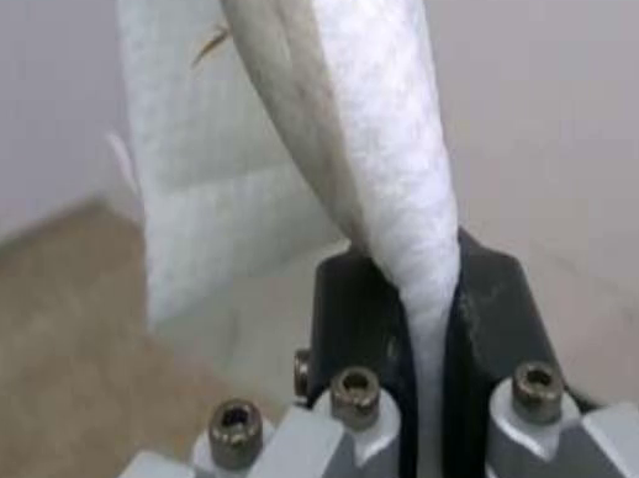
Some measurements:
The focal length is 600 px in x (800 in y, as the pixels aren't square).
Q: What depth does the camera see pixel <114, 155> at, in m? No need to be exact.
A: 1.20 metres
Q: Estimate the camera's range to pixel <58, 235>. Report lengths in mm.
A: 1093 millimetres
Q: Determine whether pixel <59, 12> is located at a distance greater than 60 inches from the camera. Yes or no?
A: no
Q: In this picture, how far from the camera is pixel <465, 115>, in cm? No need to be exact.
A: 101 centimetres
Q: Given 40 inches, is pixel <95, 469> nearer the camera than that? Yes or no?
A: yes
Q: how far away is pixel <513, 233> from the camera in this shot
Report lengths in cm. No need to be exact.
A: 102 centimetres
